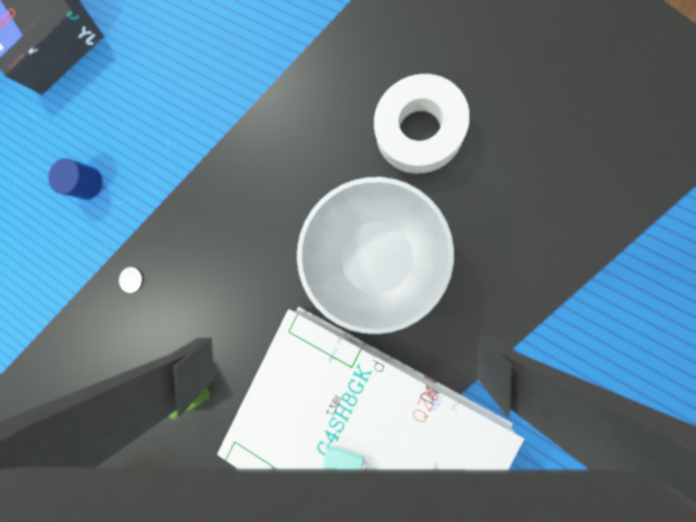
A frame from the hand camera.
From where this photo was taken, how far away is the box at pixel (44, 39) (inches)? 11.4 inches or so.
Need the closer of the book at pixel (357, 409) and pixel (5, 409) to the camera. The book at pixel (357, 409).
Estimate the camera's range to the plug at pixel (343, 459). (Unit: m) Roughly 0.228 meters.
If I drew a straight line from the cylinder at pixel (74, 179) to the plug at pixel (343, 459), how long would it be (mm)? It comes to 312 millimeters.
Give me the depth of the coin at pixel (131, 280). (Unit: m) I'd say 0.296 meters.
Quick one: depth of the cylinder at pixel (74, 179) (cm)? The camera is 28.7 centimeters from the cylinder at pixel (74, 179).
